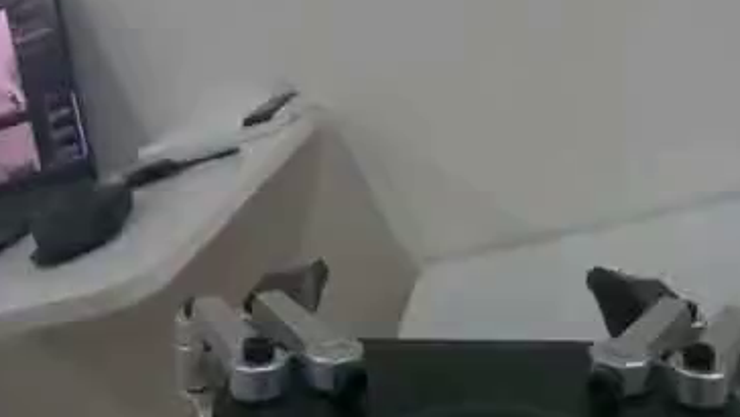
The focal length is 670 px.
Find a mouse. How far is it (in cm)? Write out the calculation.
Position in the image: (80, 222)
Opposite edges: (36, 240), (130, 197)
Size in the image = √((130 - 36)² + (240 - 197)²) = 103 px
Real size ≈ 7.7 cm
Depth = focal length × real size / size in the image = 670 × 7.7 / 103 = 50.1 cm
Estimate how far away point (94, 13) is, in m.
0.77
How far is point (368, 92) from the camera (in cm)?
72.9
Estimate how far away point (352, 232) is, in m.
0.78
